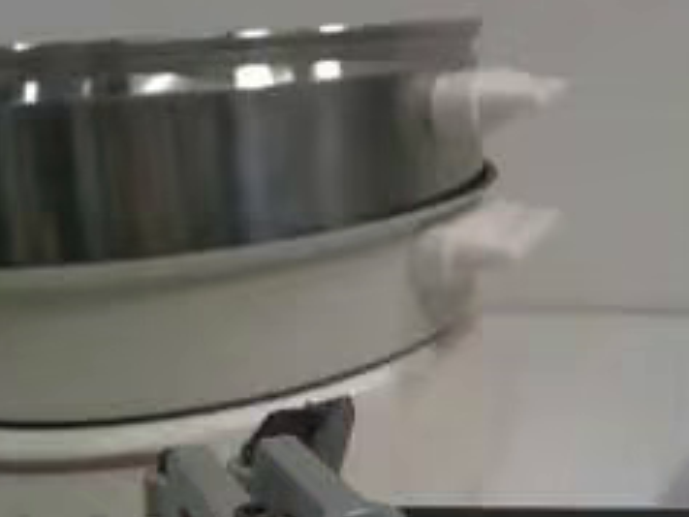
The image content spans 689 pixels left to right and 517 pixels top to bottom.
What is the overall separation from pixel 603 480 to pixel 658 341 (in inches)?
7.90

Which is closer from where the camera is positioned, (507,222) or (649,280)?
(507,222)

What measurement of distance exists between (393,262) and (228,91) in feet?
0.300

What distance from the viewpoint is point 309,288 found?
13.66 inches

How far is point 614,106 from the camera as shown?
0.650m

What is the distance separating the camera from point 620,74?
641 mm

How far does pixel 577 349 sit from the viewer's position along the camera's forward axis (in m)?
0.644

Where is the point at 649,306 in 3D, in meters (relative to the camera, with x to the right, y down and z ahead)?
(0.224, 0.036, 0.684)

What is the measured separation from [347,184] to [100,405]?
11.3 cm

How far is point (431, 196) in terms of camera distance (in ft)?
1.204

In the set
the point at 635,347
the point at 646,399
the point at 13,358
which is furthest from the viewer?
the point at 635,347

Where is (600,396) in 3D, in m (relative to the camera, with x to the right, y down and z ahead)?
(0.154, 0.083, 0.568)

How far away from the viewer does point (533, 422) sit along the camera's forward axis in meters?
0.550

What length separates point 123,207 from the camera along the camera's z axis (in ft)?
1.056

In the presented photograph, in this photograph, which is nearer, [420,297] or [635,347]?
[420,297]

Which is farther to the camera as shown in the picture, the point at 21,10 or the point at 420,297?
the point at 21,10

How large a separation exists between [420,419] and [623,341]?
0.307 meters

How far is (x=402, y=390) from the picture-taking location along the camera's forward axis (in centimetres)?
37.9

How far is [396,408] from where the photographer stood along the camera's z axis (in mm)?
378

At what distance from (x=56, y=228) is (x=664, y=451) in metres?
0.328

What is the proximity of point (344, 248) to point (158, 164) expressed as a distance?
0.229 feet

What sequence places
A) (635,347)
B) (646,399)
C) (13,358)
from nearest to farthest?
(13,358) → (646,399) → (635,347)

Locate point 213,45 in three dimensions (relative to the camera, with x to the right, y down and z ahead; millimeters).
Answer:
(-41, -69, 317)
